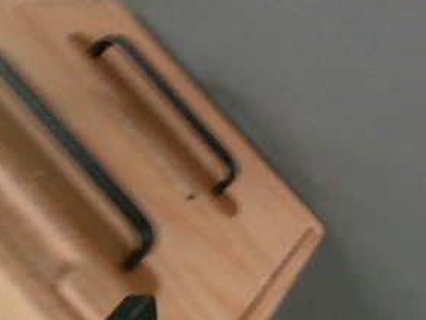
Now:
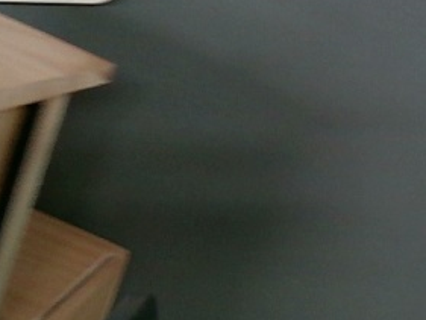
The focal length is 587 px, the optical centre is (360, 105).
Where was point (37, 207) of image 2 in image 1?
[256, 147]
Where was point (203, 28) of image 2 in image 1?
out of view
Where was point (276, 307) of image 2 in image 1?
out of view
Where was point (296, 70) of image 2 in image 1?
out of view
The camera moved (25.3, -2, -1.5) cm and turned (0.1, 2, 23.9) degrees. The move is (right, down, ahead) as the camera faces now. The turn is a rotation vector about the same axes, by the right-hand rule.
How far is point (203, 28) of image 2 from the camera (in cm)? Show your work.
Same point in image 1: out of view, so can't triangulate
Depth by eye ≈ 58.8 cm
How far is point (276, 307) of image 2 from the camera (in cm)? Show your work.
Same point in image 1: out of view, so can't triangulate
Depth by eye ≈ 65.9 cm
